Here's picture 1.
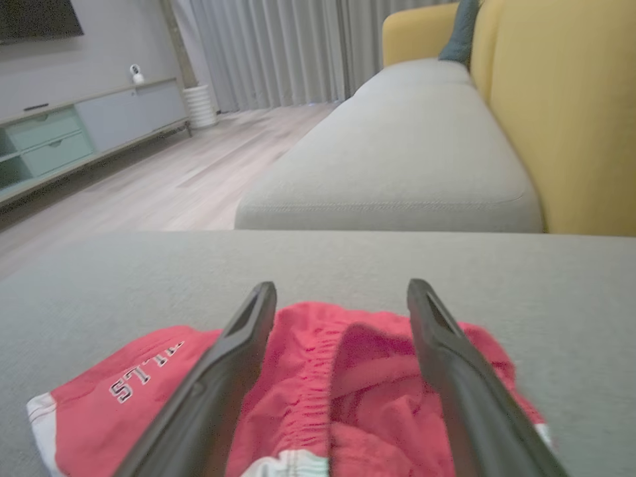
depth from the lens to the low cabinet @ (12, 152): 1.9 m.
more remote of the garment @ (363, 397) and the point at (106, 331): The point at (106, 331).
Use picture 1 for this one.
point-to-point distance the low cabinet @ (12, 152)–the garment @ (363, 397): 2.5 m.
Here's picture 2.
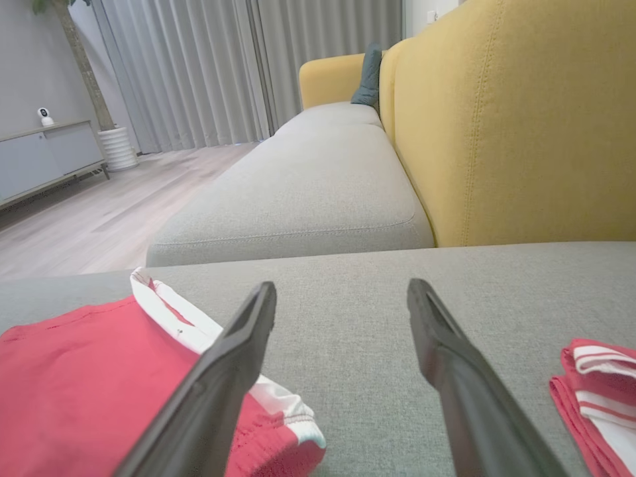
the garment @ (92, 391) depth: 0.2 m.
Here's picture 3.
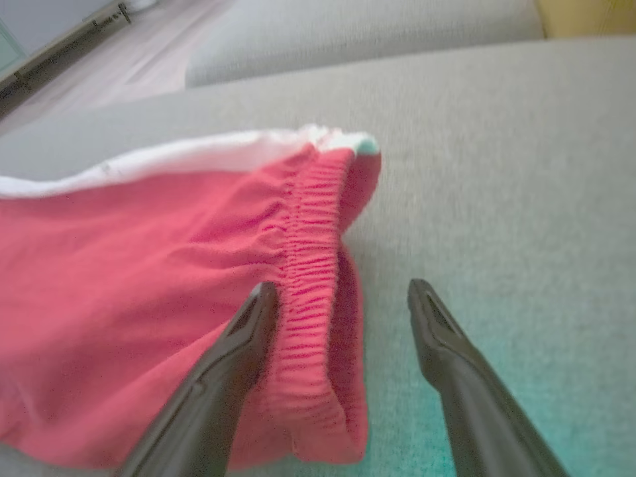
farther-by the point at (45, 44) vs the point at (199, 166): 1.9 m.
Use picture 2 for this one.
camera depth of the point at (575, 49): 0.4 m.
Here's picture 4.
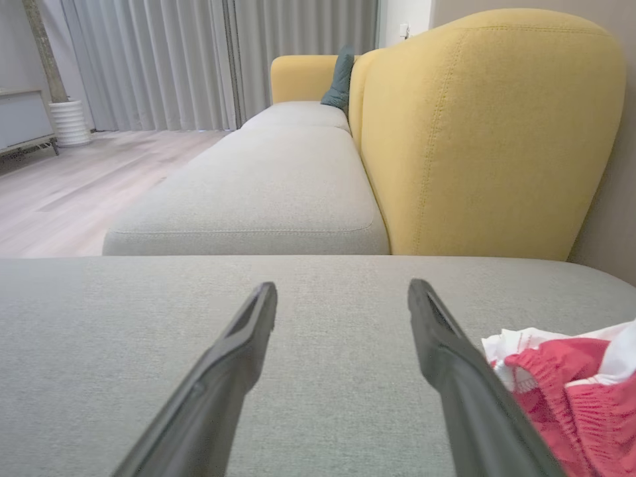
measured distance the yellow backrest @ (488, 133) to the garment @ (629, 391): 0.4 m.
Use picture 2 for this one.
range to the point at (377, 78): 2.1 m.
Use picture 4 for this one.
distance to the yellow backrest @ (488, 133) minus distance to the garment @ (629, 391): 0.3 m.
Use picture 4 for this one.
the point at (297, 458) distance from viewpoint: 0.2 m.
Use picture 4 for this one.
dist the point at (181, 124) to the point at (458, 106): 3.8 m.
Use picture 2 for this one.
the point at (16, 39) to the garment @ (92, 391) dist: 3.6 m.
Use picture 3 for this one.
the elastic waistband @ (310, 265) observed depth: 0.1 m.
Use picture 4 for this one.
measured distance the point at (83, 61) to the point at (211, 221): 4.0 m.
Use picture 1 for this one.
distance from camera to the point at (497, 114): 1.0 m.
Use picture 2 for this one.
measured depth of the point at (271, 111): 3.6 m.
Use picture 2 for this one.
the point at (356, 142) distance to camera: 1.1 m.
